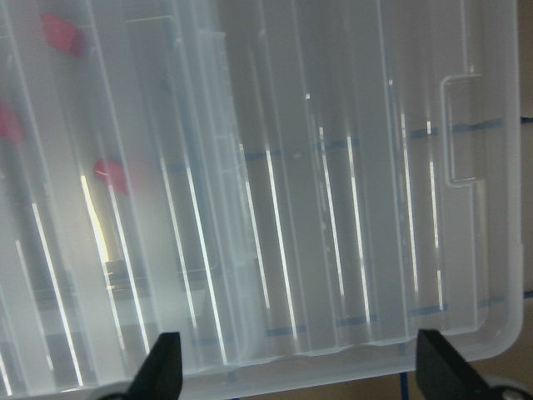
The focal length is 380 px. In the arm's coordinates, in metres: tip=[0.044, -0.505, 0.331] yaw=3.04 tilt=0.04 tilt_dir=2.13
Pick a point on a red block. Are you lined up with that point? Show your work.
Red block: at (63, 35)
Where the gripper would land: (278, 245)
Gap right in the picture ≈ -0.159 m
Gap up in the picture ≈ 0.166 m
Picture right, in the arm's axes = (cos(yaw), sin(yaw)) = (cos(3.04), sin(3.04)) = (-0.995, 0.101)
Picture up, in the arm's axes = (-sin(yaw), cos(yaw)) = (-0.101, -0.995)
Move = gap right × picture right + gap up × picture up = -0.159 × (-0.995, 0.101) + 0.166 × (-0.101, -0.995) = (0.141, -0.181) m
Target = tip + move = (0.044, -0.505) + (0.141, -0.181) = (0.185, -0.686) m
Length of the move = √(0.141² + (-0.181)²) = 0.229 m
Lined up (within 0.02 m)? 0.229 ≥ 0.02, so no
